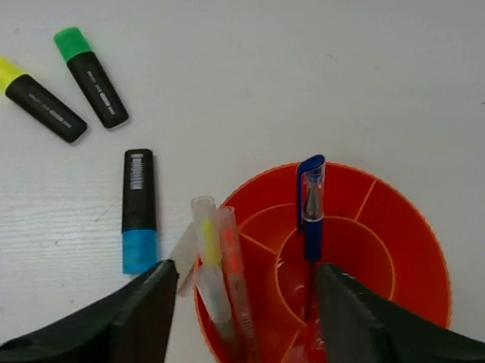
How far do the fingertips need to slide left or right to match up with the orange-red pot near [402, 267], in inches?
Answer:
Right: 4.1 inches
Is the blue-capped highlighter near [138, 209] rightward of where the gripper currently is? True or false?
Answer:
False
Is the yellow pen near [211, 267] left or right of the robot hand?
Answer:
Left
Which is closer, the yellow-capped highlighter near [34, 98] or the blue pen near [310, 209], to the gripper fingertips?
Answer:
The blue pen
Looking at the image, how far left or right of the fingertips is the green-capped highlighter near [92, 76], in inches?
Answer:
Left: 5.3 inches
Is my end effector aligned on the red pen near [233, 273] inside 1 inch? True or false?
Answer:
False
